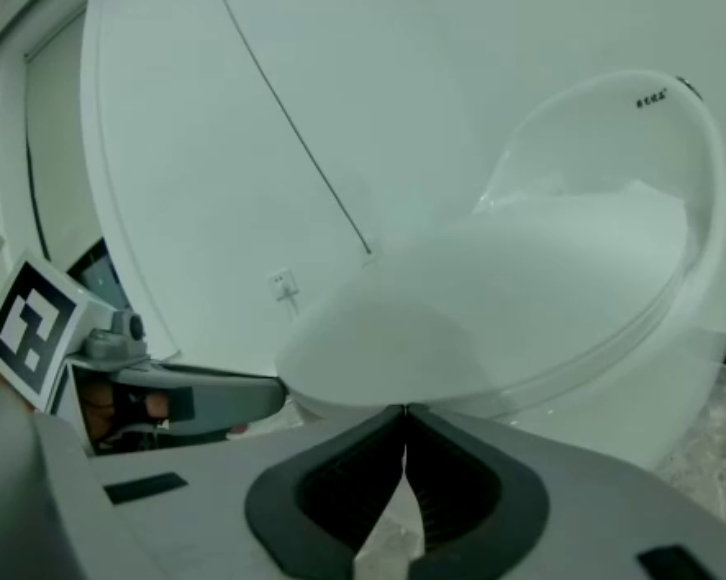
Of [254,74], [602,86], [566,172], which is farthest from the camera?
[254,74]

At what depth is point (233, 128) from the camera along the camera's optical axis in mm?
773

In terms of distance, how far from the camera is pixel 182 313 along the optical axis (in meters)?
0.889

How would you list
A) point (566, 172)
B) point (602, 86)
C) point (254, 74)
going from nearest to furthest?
point (602, 86), point (566, 172), point (254, 74)

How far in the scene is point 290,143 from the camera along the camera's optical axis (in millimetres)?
812

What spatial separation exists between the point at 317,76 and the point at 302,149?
1.014 ft

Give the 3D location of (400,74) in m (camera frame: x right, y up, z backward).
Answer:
(0.118, 0.871, -0.790)

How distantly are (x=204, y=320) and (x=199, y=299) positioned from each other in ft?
0.272

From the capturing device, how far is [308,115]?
79.5 cm

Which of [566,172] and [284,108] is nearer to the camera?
[566,172]

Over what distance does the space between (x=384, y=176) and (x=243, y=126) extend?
1.830 feet

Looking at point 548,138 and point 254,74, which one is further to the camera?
point 254,74

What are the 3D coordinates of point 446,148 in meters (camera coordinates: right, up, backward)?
(0.329, 0.587, -0.883)

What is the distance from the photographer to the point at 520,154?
365 mm

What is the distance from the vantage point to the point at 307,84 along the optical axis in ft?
2.510

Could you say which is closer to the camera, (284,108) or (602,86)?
(602,86)

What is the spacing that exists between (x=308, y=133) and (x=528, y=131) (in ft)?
2.451

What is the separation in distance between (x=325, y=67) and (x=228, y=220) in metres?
0.681

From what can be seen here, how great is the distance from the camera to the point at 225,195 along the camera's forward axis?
823 millimetres

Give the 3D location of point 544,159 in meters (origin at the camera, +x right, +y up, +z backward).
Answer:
(0.306, 0.225, -0.319)

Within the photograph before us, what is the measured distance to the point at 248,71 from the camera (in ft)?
2.375

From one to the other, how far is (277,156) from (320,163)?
156mm

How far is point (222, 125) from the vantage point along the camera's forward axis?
0.764 meters
